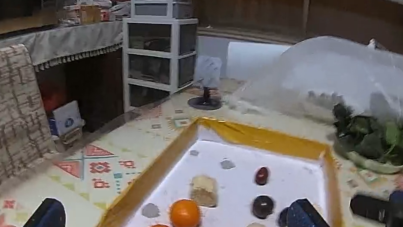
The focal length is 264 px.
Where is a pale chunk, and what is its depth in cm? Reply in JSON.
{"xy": [203, 190], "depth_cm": 29.9}
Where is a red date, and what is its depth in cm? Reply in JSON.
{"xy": [261, 175], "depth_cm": 34.9}
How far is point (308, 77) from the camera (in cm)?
59.1
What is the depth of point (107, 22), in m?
1.502
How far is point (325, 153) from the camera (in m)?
0.379
